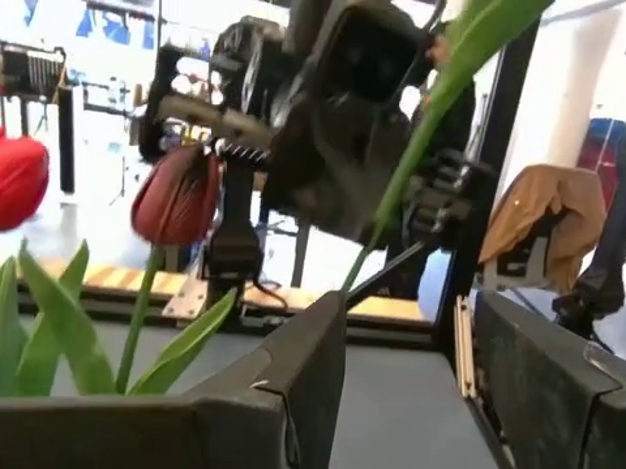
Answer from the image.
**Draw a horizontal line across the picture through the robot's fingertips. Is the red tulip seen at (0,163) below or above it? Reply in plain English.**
In the picture, the red tulip seen at (0,163) is above the robot's fingertips.

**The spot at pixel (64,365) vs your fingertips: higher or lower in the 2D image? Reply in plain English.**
The spot at pixel (64,365) is lower in the 2D image.

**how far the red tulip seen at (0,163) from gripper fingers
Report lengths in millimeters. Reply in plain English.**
The gap between the jaw tips and the red tulip seen at (0,163) is about 192 millimeters.

